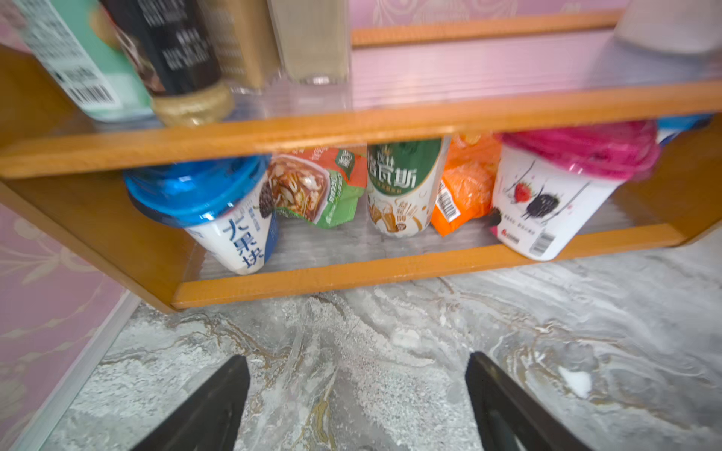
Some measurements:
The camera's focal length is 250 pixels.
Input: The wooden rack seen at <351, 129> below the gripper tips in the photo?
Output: No
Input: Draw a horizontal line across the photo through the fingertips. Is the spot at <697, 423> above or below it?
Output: Below
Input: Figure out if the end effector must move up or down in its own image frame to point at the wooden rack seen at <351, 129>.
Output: Up
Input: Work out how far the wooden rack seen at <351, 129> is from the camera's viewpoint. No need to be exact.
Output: 12 cm
